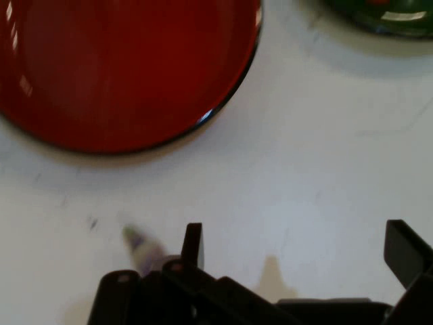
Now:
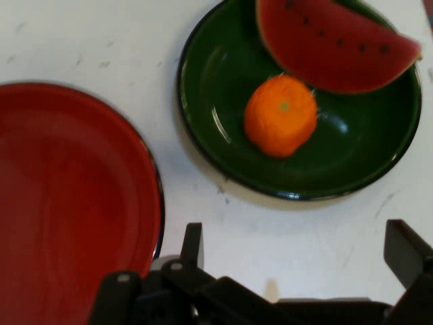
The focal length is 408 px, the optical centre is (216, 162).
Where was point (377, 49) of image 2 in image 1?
out of view
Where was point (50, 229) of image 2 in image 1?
[146, 35]
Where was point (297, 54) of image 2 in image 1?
out of view
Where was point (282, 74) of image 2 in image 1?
out of view
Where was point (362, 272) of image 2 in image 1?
out of view
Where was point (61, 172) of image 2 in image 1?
out of view
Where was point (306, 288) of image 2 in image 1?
[382, 124]
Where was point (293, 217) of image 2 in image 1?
[379, 61]
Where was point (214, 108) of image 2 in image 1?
out of view
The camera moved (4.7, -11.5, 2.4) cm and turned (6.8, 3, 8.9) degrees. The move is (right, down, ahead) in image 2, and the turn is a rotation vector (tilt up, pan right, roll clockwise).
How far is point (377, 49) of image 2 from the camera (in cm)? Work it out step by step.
Match in image 1: out of view, so can't triangulate
Estimated depth: about 34.5 cm
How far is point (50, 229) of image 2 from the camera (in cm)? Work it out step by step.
Match in image 1: (146, 35)
Lens distortion: small
Corrected for the turn = (146, 35) rotated by (-6.8, -3, -8.9) degrees = (111, 99)
Disparity in y = 99 - 229 = -130 px
Pixels from centre = 99 - 162 = -63 px
Depth = (focal length * move down - pixels from centre * move ahead) / disparity = (408 * (-11.5) - (-63) * 2.4) / (-130) = (-4692 - (-151.2)) / (-130) = -4540.8 / (-130) = 34.9 cm
